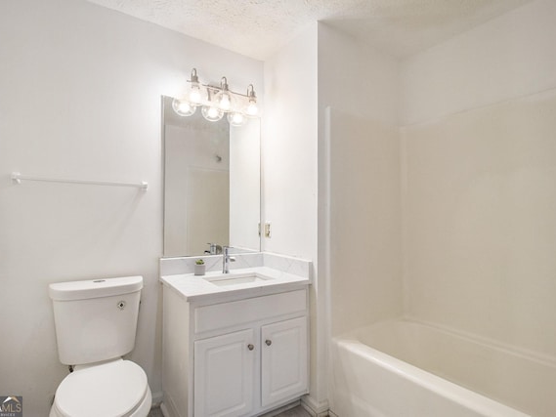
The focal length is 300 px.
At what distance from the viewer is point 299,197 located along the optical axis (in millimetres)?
2046

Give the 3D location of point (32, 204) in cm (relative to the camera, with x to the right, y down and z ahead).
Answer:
(-131, -2, 160)

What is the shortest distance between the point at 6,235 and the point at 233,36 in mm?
1817

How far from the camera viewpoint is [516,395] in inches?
66.2

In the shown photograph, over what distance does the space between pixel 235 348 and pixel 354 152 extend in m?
1.43

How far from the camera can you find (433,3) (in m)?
1.78

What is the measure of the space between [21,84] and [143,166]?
0.72 metres

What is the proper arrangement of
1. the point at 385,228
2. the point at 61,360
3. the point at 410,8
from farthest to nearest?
the point at 385,228 → the point at 410,8 → the point at 61,360

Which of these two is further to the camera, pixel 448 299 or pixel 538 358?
pixel 448 299

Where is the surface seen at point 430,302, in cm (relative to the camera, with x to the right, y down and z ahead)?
(110, 68, 222)

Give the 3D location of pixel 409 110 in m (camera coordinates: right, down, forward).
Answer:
(1.02, -0.76, 2.37)

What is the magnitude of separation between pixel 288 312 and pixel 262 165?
113 cm

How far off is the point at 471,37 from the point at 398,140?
773 millimetres

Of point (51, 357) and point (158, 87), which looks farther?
point (158, 87)

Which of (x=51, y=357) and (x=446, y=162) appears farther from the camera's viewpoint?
(x=446, y=162)

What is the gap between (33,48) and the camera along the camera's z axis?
1.62 m

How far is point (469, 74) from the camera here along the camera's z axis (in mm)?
2033

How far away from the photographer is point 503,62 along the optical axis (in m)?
1.87

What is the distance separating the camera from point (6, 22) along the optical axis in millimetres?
1555

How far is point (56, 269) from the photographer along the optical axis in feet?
5.39

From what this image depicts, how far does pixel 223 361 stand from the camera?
5.31 feet

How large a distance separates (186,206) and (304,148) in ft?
2.93

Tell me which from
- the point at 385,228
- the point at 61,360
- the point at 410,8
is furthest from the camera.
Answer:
the point at 385,228
